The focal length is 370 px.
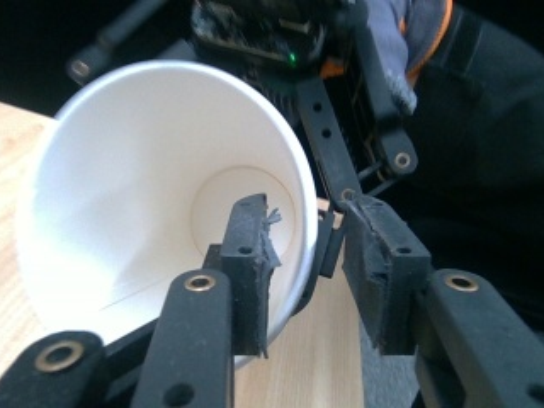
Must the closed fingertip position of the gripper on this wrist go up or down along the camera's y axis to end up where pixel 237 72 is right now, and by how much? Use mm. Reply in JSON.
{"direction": "up", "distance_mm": 55}

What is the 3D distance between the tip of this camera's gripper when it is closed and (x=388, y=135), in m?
0.045

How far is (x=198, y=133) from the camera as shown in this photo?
15.4 centimetres

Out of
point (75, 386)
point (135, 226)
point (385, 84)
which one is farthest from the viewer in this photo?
point (135, 226)

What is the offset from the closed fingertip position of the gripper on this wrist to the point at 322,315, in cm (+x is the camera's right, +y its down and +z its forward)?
(3.0, 7.8, 17.1)

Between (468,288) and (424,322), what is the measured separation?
0.034ft

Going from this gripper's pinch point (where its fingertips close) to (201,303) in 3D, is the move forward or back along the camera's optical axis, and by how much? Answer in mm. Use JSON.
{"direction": "back", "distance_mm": 50}

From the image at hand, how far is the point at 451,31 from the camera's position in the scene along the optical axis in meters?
0.210

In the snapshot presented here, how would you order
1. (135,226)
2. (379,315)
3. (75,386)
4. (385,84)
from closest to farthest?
(75,386)
(379,315)
(385,84)
(135,226)

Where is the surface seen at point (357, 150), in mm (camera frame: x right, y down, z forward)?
(33, -20, 141)

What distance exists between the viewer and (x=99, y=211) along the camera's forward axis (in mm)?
149

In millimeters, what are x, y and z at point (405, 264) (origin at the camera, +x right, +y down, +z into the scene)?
(26, 12, 73)

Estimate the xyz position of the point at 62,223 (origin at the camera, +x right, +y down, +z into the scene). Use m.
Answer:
(-0.076, 0.007, 0.132)

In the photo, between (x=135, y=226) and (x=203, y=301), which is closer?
(x=203, y=301)

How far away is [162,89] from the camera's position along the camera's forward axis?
126mm

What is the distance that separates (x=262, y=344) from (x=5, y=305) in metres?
0.218

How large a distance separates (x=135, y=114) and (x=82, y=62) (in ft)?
0.090

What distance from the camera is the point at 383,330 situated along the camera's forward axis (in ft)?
0.253

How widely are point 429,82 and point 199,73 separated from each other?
0.153m

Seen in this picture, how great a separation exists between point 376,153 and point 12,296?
235 millimetres

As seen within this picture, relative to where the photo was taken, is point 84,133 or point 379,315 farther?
point 84,133

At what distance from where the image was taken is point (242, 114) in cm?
12.9

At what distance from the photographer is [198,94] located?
5.00 inches

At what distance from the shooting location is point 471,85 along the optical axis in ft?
0.703

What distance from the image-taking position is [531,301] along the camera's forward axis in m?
0.278

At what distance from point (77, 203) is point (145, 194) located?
0.032 m
